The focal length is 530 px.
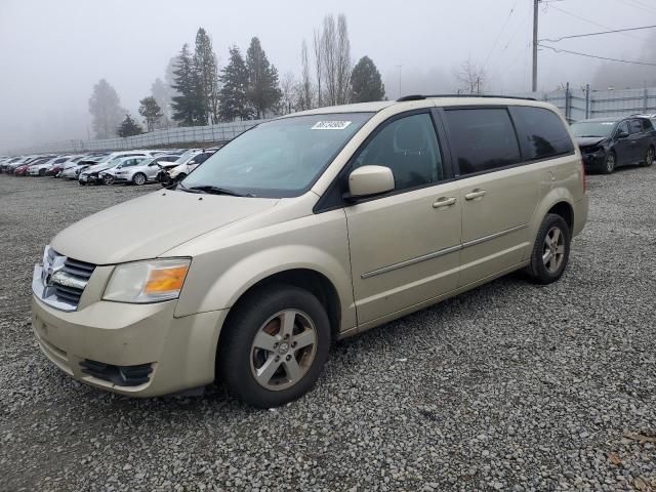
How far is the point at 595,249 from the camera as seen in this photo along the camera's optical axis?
21.4ft

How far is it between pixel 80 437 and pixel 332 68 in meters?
51.1

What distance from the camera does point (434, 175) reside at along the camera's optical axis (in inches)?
152

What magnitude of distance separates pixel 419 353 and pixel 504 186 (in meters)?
1.57

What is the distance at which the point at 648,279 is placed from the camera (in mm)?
5195

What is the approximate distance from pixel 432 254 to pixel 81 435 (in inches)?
97.7

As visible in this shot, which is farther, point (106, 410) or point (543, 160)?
point (543, 160)

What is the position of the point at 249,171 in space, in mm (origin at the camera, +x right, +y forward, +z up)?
(-555, 3740, 526)

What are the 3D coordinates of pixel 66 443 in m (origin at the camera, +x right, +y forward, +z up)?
(-1.42, 2.87, -1.07)

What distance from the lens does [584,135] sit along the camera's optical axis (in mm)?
15234

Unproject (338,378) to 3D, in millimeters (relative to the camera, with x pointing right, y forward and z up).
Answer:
(70, 3455, -867)

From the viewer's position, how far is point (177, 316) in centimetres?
269

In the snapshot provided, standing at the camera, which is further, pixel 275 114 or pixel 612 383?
pixel 275 114

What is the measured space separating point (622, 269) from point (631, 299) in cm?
108

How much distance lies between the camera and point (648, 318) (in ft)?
13.8

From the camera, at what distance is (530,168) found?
4617 mm

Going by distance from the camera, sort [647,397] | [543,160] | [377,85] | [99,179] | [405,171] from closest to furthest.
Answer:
[647,397]
[405,171]
[543,160]
[99,179]
[377,85]

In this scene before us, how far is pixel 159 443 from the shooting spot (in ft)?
9.31

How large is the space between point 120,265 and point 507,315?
311 centimetres

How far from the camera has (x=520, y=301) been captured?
15.5 ft

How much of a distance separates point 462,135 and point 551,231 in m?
1.55

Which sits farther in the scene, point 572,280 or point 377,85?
point 377,85

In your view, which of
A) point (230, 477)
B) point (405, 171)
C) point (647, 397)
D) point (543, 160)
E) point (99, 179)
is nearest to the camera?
point (230, 477)
